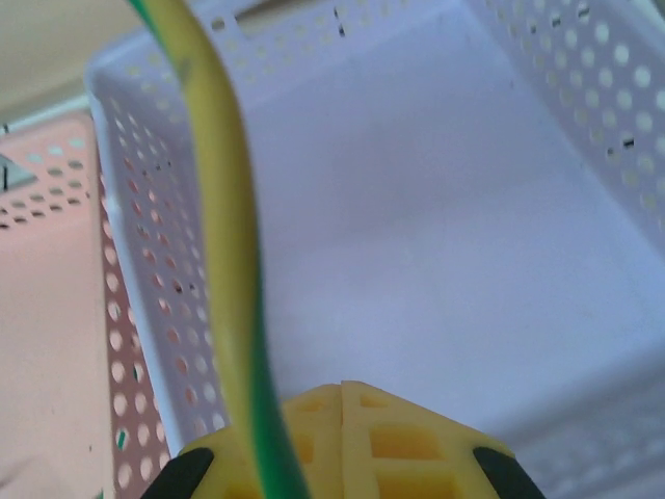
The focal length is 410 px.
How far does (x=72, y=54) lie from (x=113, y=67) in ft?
0.55

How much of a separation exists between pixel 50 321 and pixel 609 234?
359mm

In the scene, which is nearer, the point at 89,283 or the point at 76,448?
the point at 76,448

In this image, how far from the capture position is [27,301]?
11.50 inches

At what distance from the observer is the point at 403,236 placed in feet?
0.82

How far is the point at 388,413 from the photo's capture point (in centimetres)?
7.4

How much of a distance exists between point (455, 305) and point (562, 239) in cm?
7.0

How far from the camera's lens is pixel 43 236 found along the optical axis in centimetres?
30.3

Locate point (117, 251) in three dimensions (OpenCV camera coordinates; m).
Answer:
(-0.102, -0.001, 0.194)

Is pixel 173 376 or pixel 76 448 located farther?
pixel 76 448

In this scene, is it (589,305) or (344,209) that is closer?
(589,305)

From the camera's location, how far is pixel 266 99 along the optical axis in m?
0.29

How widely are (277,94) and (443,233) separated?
0.503 feet

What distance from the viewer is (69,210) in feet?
0.95

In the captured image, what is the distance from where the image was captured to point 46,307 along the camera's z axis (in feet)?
0.94

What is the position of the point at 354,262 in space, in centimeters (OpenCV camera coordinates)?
(1.4, 0.5, 25.1)

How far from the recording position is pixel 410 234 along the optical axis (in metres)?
0.25
